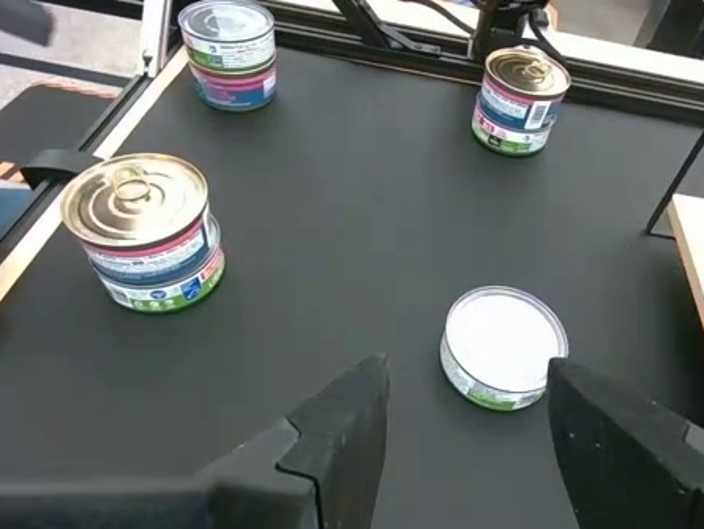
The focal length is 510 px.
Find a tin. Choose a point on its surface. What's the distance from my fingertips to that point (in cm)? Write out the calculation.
Where the fingertips would meet: at (477, 373), depth: about 10.9 cm
Tin: at (504, 337), depth: about 35.2 cm
Ahead = object depth - fingertip depth = 35.2 - 10.9 = 24.3 cm
Right of the fingertips: about 4.2 cm
Down from the fingertips: about 1.6 cm
Straight-line distance = sqrt(ahead^2 + right^2 + down^2) = sqrt(24.3^2 + 4.2^2 + 1.6^2) = 24.7 cm
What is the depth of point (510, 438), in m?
0.340
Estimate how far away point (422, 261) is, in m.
0.425
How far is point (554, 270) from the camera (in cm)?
44.2
